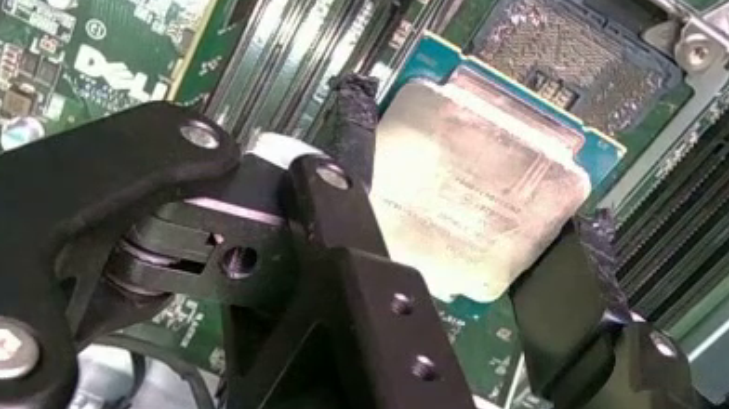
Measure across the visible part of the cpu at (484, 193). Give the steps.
True size: about 4.2 cm
Edge pixels: (377, 128), (554, 236)
Apparent size = sqrt((554 - 377)^2 + (236 - 128)^2) = 207 px
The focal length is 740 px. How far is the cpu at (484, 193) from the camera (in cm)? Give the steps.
Depth = focal length * true size / apparent size = 740 * 4.2 / 207 = 15.0 cm
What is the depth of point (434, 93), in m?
0.132
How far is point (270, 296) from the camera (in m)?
0.110
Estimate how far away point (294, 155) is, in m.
0.122
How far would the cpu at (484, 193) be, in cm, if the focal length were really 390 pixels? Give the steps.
Depth = focal length * true size / apparent size = 390 * 4.2 / 207 = 7.9 cm
